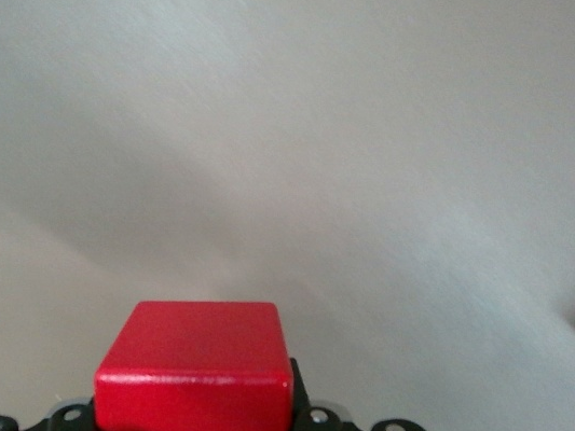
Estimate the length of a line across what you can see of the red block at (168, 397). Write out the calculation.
Real span ≈ 5.0 cm
Edges: (95, 397), (291, 397)
Apparent span = 291 - 95 = 196 px
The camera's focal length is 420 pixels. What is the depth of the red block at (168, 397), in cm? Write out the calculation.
Depth = focal length · real span / apparent span = 420 · 5.0 / 196 = 10.7 cm
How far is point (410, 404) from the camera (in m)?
0.254
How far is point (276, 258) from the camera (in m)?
0.240
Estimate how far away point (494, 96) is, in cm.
20.9
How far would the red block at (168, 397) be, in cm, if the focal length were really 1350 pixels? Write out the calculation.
Depth = focal length · real span / apparent span = 1350 · 5.0 / 196 = 34.4 cm
